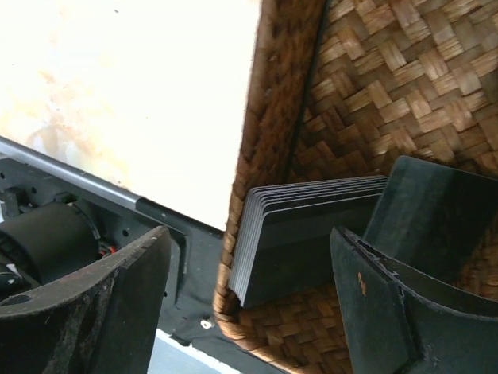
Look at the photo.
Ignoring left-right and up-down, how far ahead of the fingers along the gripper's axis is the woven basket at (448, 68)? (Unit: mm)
60

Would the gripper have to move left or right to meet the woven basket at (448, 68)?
right

